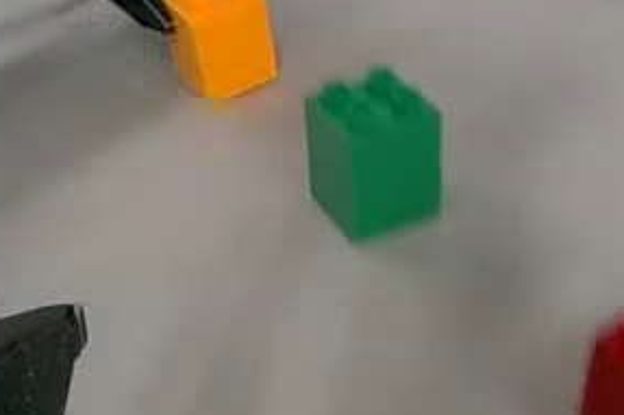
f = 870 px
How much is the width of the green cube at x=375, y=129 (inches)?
About 1.6 inches.
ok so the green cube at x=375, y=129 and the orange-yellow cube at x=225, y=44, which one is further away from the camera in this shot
The orange-yellow cube.
